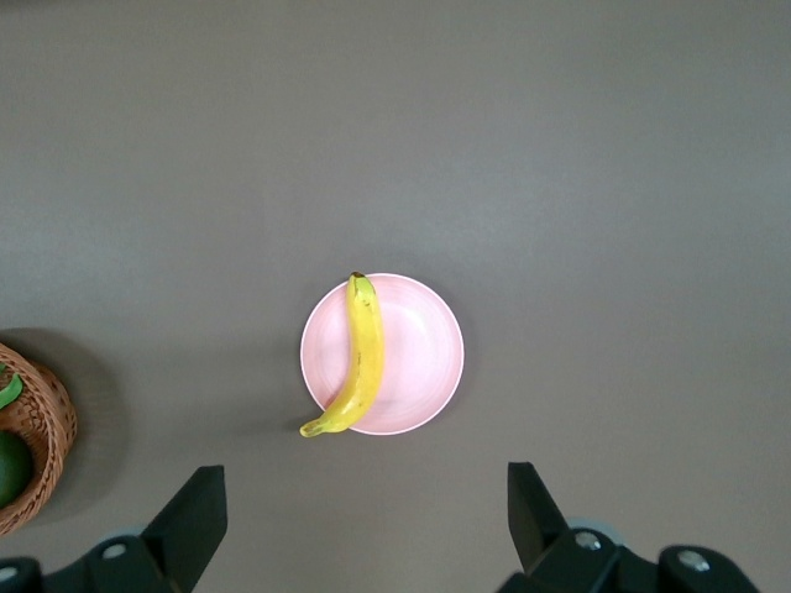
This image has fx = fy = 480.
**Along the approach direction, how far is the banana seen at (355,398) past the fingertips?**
Roughly 380 mm.

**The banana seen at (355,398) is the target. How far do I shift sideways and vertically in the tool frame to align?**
The gripper should go 36 mm to the left and 100 mm down.

